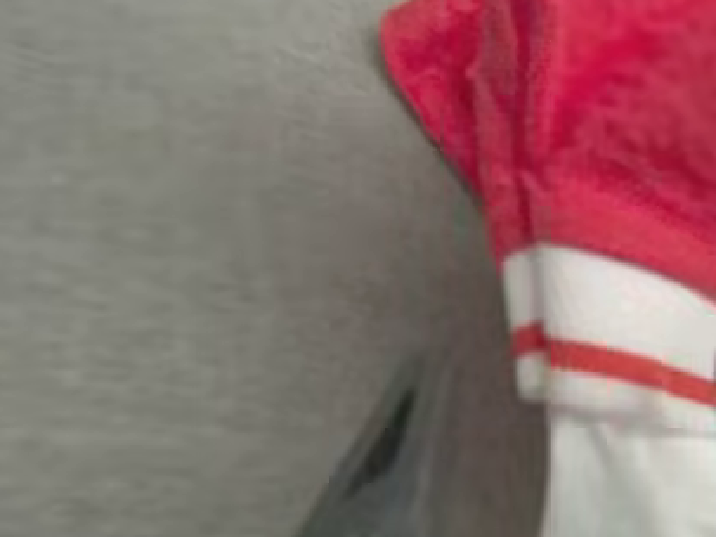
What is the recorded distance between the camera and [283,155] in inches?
7.56

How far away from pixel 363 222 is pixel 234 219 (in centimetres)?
2.9

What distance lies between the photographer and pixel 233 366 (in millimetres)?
155

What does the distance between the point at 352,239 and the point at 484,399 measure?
43mm

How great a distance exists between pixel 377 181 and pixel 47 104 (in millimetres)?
66

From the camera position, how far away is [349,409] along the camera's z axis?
161 millimetres

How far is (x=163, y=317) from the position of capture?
0.154 meters

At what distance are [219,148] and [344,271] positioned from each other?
0.111 feet

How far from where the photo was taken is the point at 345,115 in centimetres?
21.2

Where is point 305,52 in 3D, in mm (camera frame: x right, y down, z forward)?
(-11, -52, 218)

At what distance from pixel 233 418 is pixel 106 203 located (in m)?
0.043

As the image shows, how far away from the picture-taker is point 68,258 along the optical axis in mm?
152

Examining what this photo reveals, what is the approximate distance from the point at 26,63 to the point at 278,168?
0.153ft

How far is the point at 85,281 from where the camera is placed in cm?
15.1

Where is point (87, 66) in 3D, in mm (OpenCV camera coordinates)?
(-48, -37, 179)

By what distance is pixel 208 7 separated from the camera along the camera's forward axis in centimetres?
20.9

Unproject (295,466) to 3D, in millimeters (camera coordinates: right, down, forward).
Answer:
(-10, 33, 149)

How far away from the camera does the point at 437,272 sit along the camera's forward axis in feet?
0.638
